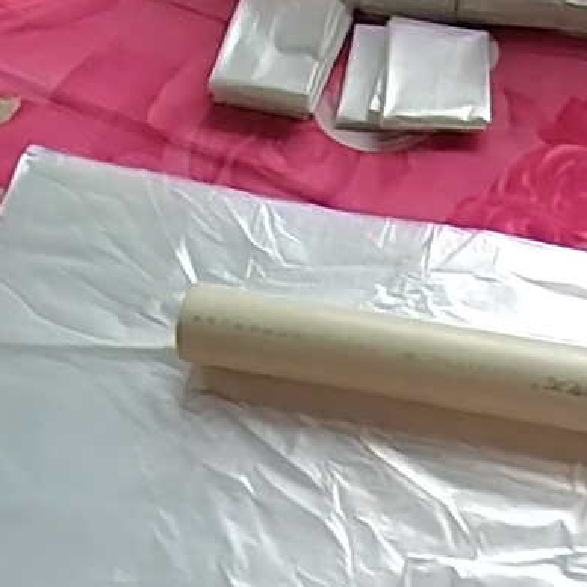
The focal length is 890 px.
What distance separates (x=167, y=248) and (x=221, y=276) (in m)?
0.036

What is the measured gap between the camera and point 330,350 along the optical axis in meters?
0.412

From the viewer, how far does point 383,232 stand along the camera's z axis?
1.582 ft

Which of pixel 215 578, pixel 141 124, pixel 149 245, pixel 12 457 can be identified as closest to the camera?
pixel 215 578

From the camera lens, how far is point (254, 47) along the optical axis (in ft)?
1.765

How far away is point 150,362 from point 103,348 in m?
0.026

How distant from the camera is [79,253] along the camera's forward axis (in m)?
0.498

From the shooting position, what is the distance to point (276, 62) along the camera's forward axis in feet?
1.745

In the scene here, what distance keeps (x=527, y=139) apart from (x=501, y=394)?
0.587ft

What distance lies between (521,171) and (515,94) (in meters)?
0.059

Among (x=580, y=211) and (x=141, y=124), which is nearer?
(x=580, y=211)

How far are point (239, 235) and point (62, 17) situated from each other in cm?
23.1

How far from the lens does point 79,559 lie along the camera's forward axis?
41.1 centimetres

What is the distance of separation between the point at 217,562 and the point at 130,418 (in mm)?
84

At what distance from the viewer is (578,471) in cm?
40.1

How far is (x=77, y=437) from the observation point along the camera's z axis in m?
0.442

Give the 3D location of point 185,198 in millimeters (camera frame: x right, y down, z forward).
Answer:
(-61, -54, 511)

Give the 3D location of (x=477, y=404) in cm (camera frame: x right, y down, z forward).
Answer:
(8.3, 5.0, 40.0)

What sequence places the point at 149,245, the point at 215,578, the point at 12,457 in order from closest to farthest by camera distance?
1. the point at 215,578
2. the point at 12,457
3. the point at 149,245

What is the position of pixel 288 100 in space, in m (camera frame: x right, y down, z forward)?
(-0.003, -0.116, 0.530)

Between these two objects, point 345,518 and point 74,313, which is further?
point 74,313

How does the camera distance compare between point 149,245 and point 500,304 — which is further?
point 149,245

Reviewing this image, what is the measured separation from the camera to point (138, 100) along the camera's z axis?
558 mm
